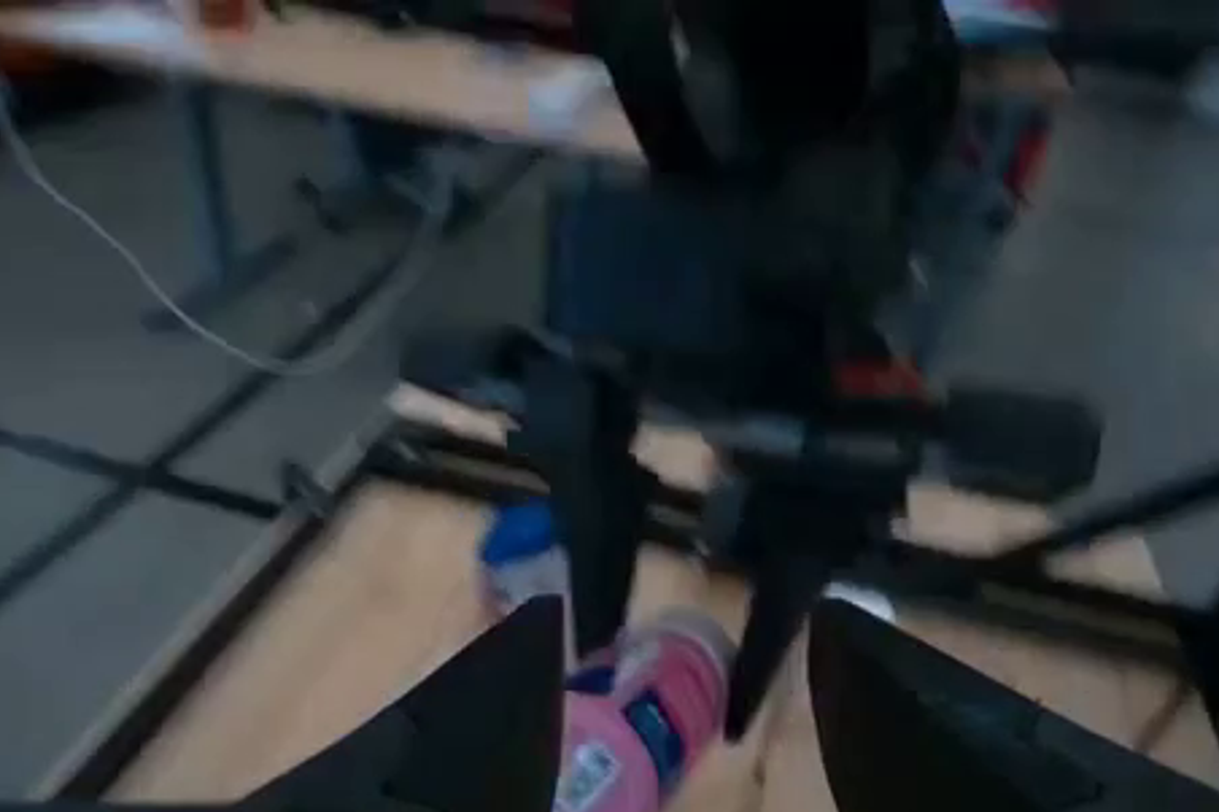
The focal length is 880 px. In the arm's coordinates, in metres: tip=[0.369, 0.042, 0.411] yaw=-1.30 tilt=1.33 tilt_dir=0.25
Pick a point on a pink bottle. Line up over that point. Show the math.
Pink bottle: pixel (648, 689)
Spot straight below the gripper: below the image
Offset right in the image ≈ 0.004 m
Offset up in the image ≈ 0.059 m
Image right, in the arm's axes = (cos(yaw), sin(yaw)) = (cos(-1.30), sin(-1.30)) = (0.267, -0.964)
Image up, in the arm's axes = (-sin(yaw), cos(yaw)) = (0.964, 0.267)
Move = offset right × image right + offset up × image up = 0.004 × (0.267, -0.964) + 0.059 × (0.964, 0.267) = (0.058, 0.012) m
Target = tip + move = (0.369, 0.042) + (0.058, 0.012) = (0.427, 0.054) m
Length of the move = √(0.058² + 0.012²) = 0.059 m
Already lined up (within 0.02 m)? 0.059 ≥ 0.02, so no
